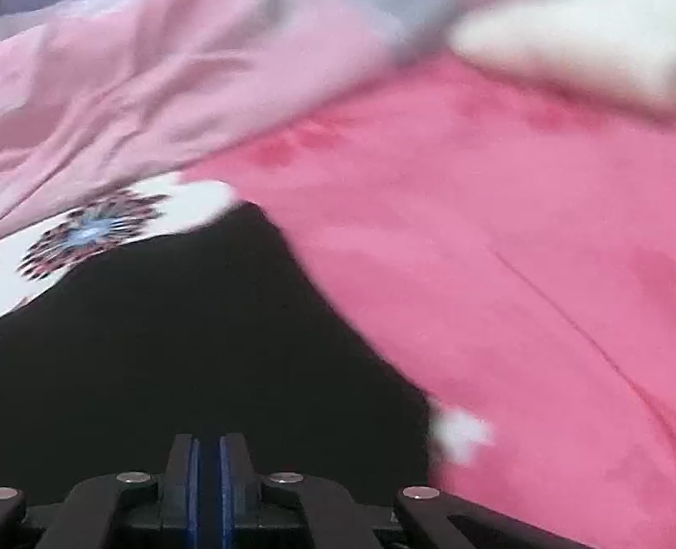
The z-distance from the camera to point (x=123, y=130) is 23 inches.
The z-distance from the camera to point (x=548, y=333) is 9 inches.
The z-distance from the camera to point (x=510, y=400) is 8 inches.
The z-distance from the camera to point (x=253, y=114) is 22 inches.
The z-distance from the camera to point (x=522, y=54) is 19 inches.
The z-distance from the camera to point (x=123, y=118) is 23 inches.
